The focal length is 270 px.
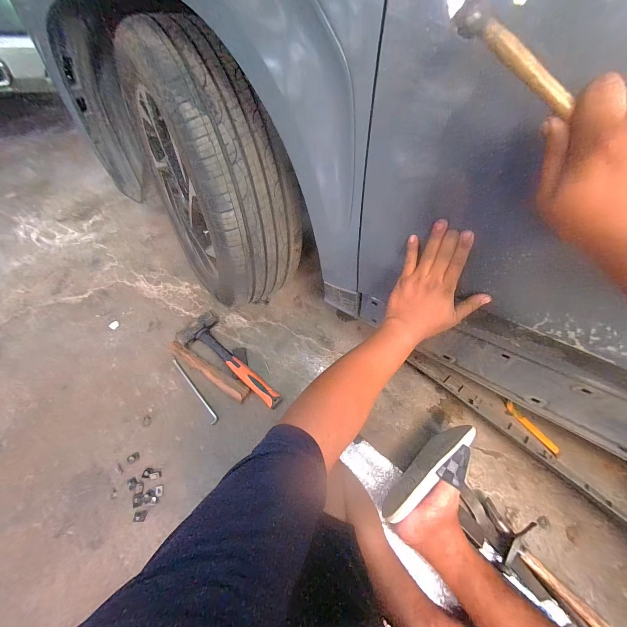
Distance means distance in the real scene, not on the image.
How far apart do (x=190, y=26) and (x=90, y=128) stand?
1.871ft

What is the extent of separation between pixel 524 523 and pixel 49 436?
1.20 m

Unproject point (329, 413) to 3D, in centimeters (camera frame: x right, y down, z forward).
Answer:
(1.9, 12.2, 33.3)

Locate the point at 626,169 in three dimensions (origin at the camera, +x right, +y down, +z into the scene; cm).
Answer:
(22.7, -10.4, 19.9)

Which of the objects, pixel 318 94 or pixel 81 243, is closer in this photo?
pixel 318 94

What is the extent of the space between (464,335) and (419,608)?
1.689ft

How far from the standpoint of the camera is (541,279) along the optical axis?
38.7cm

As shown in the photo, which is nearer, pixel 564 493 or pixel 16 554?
pixel 16 554

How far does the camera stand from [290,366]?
848mm

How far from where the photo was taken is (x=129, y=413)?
74.2cm

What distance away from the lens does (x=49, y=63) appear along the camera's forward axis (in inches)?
28.10

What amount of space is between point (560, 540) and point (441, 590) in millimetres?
327

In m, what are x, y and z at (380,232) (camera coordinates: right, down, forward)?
(0.119, -0.145, 0.490)

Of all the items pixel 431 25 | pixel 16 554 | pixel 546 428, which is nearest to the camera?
pixel 431 25

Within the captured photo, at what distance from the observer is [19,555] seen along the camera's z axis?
56.2cm

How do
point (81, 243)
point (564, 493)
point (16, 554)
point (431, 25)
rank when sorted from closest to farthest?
point (431, 25) < point (16, 554) < point (564, 493) < point (81, 243)

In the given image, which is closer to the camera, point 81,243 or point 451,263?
point 451,263

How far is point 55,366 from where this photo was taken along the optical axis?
819 millimetres

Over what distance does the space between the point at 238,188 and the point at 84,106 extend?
0.71 metres

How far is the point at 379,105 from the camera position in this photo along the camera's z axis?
1.135ft

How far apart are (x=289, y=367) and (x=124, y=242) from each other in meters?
0.94

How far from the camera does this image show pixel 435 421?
0.78 meters

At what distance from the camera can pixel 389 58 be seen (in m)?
0.31
